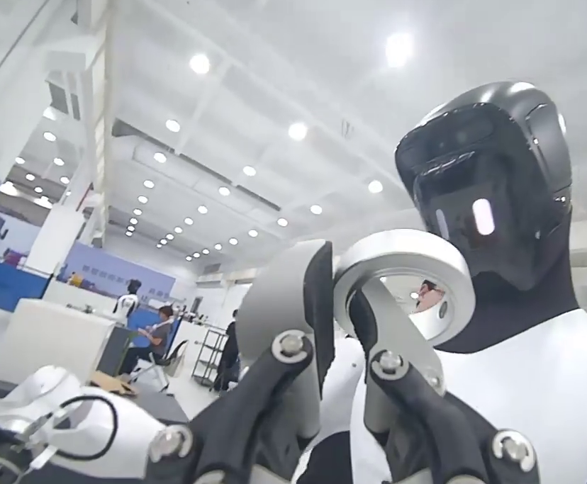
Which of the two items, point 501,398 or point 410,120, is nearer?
point 501,398

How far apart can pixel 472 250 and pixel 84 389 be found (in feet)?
1.94

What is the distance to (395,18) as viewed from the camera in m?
4.38

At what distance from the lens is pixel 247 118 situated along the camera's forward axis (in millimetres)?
6572

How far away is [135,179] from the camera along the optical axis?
8.35 metres

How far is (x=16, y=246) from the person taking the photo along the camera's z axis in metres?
6.61

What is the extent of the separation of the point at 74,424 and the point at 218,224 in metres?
8.28

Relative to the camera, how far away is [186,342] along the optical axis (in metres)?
5.90

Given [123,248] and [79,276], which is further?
[123,248]

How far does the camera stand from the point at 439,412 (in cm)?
7.0

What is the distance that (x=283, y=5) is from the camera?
4.76 metres

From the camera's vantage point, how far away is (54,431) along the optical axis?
0.42 meters

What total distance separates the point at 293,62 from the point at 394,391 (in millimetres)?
5959

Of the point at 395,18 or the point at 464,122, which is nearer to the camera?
the point at 464,122

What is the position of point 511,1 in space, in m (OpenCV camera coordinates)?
(2.511, -2.824, 3.745)

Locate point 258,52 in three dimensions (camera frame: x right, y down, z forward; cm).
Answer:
(-51.9, -284.7, 542.8)

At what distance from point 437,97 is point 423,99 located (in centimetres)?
21.0
